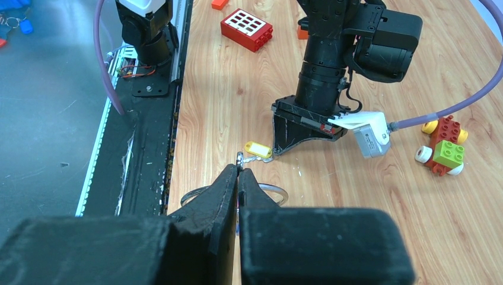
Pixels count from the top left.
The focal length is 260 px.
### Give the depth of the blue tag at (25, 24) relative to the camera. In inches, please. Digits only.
23.0

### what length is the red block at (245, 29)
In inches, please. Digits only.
4.1

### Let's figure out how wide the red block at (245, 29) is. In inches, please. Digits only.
2.7

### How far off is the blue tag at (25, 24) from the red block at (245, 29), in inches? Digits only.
20.2

